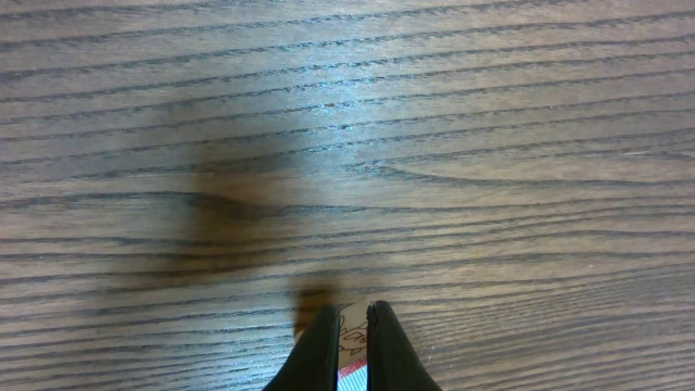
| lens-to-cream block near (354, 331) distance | 12.2 cm |
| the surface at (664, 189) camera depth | 15.6 cm |
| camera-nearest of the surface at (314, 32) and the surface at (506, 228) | The surface at (314, 32) |
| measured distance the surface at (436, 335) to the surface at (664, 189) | 12.3 cm |
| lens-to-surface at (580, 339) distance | 15.5 cm |
